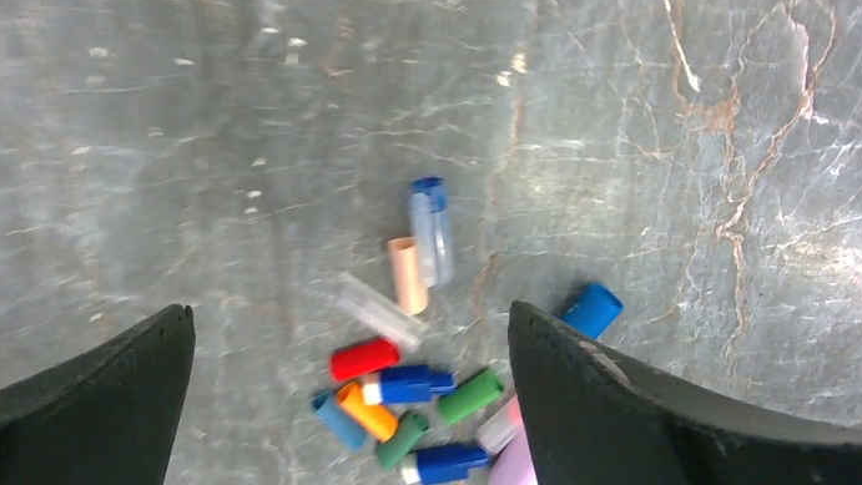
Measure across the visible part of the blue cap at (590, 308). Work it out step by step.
True size ≈ 1.5 cm
Edges: (578, 299), (609, 324)
Size in the image = √((609 − 578)² + (324 − 299)²) = 40 px
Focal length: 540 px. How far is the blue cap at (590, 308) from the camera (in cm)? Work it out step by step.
Distance = focal length × true size / size in the image = 540 × 1.5 / 40 = 20.2 cm
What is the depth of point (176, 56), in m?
0.197
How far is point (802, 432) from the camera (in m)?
0.065
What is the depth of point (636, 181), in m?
0.200
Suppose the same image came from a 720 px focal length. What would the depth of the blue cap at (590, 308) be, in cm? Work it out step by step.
Distance = focal length × true size / size in the image = 720 × 1.5 / 40 = 27.0 cm
